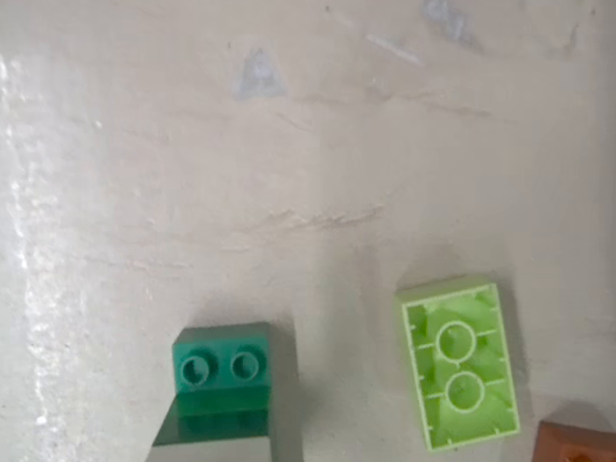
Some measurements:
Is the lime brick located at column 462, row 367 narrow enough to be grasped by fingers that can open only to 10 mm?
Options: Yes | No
No

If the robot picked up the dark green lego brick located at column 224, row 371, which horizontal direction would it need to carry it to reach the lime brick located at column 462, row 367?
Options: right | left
right

